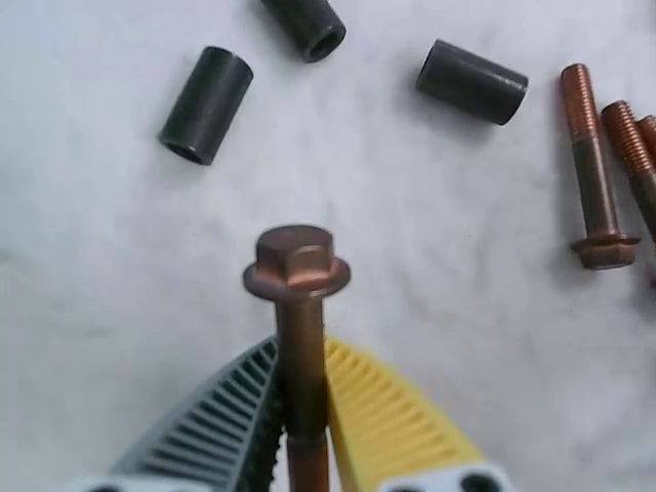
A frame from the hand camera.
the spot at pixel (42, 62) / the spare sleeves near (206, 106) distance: 0.065 meters
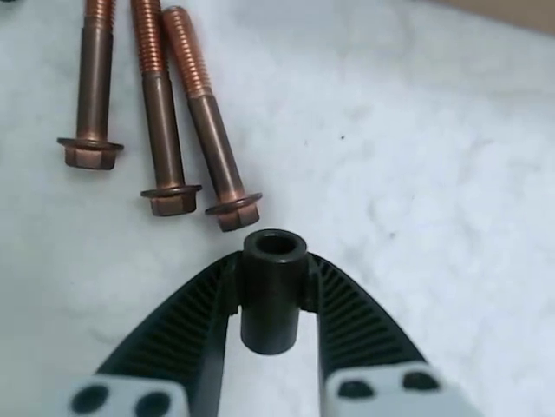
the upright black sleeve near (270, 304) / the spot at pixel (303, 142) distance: 0.061 meters
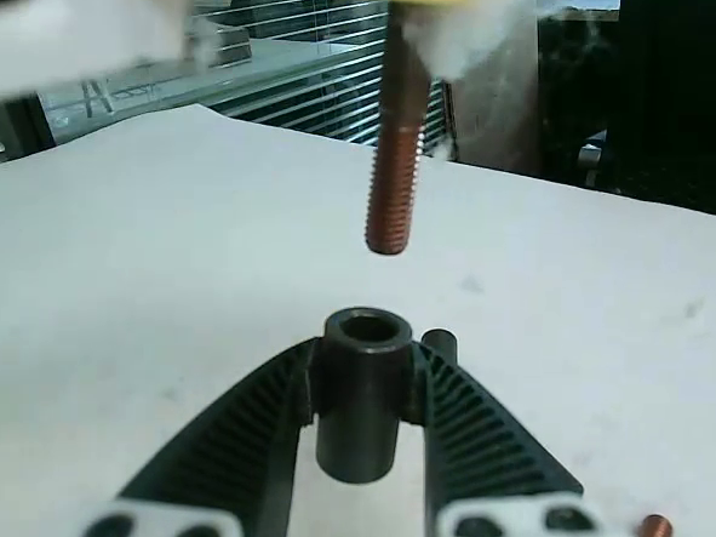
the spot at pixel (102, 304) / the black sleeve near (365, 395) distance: 0.265 meters
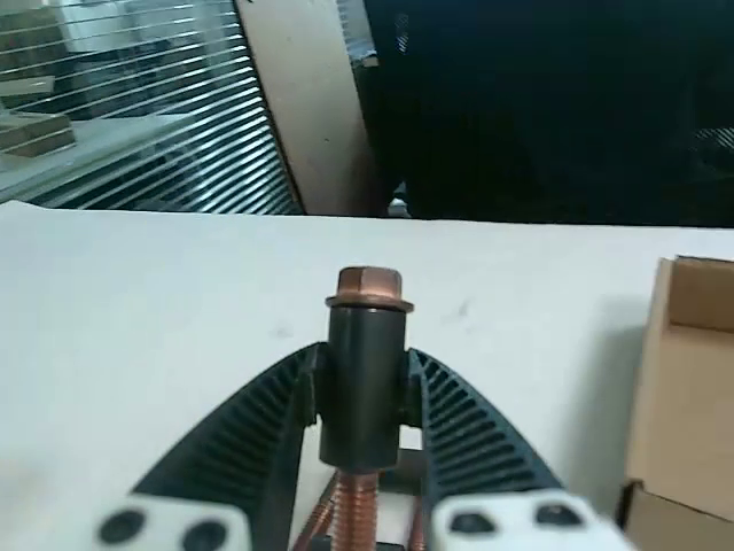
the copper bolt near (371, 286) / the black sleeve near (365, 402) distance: 0.028 meters
